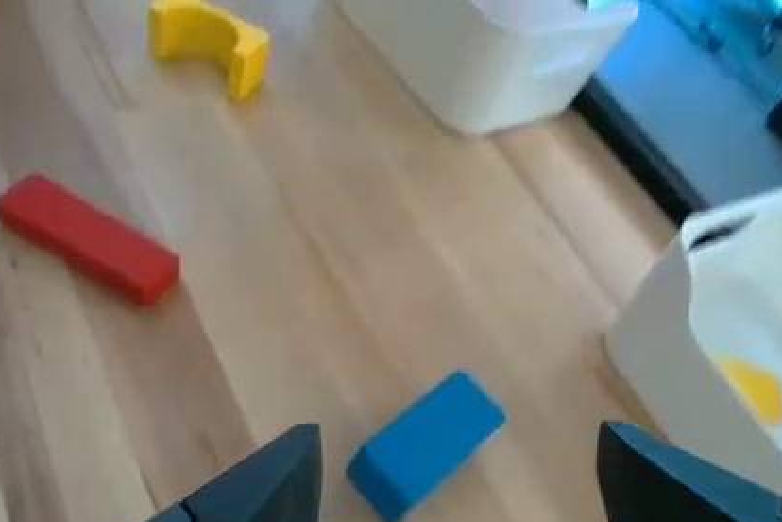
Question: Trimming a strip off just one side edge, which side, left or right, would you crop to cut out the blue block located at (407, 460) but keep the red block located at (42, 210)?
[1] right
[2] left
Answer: 1

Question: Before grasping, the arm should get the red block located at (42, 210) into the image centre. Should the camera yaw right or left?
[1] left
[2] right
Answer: 1

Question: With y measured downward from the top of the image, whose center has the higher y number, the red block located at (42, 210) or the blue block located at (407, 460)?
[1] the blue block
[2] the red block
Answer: 1

